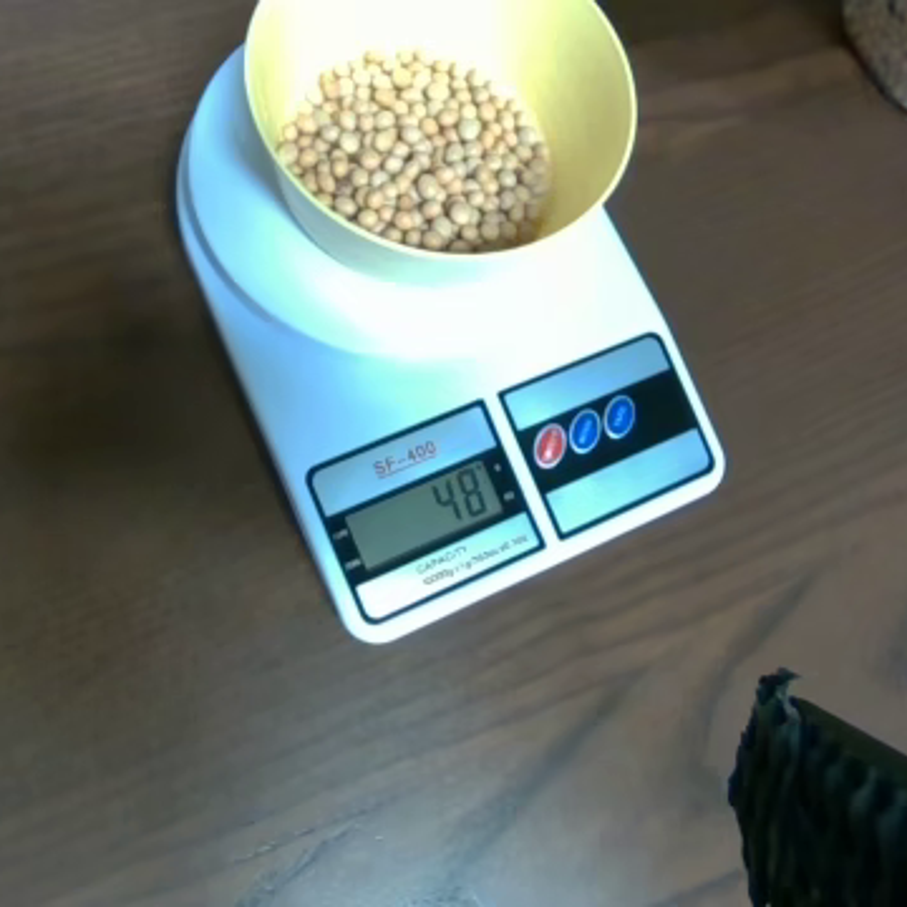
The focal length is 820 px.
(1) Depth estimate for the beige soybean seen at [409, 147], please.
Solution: 0.270 metres
